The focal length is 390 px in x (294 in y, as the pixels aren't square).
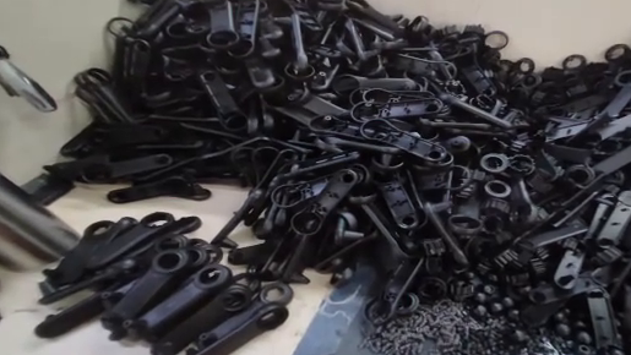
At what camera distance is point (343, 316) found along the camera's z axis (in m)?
0.369

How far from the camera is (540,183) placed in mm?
362

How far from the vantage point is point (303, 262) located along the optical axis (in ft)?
1.317

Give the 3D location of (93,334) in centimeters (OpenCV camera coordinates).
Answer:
(-18.6, 18.2, 38.4)

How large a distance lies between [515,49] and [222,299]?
532 millimetres

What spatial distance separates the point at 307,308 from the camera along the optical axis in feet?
1.253

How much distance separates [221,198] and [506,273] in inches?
14.00

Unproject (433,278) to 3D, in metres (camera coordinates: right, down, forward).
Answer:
(0.117, 0.131, 0.359)

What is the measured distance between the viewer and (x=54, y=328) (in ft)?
1.258

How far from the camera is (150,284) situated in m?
0.380

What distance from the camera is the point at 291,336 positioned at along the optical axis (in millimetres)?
361

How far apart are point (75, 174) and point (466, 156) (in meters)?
0.458

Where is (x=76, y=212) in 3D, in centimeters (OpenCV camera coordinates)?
(-26.2, 5.3, 50.8)

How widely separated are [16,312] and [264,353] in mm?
237

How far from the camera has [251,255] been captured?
431 mm

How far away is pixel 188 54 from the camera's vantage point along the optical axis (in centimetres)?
49.8
